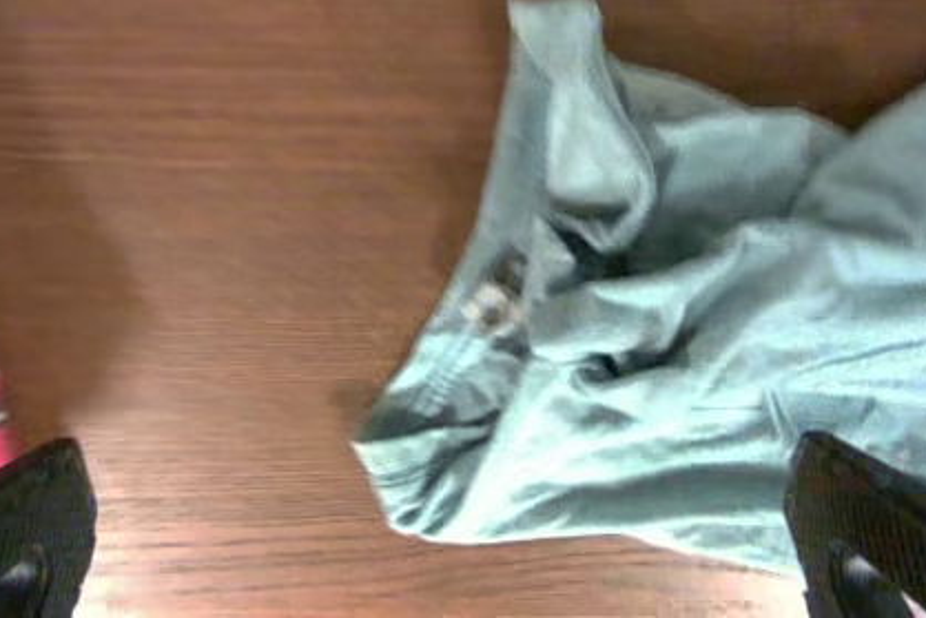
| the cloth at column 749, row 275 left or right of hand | Right. |
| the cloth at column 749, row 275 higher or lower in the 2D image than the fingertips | Higher. |
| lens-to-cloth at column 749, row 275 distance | 21.8 cm. |
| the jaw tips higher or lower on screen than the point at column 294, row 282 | Lower. |
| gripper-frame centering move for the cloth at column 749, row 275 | Right by 9.3 cm; down by 3.9 cm. |
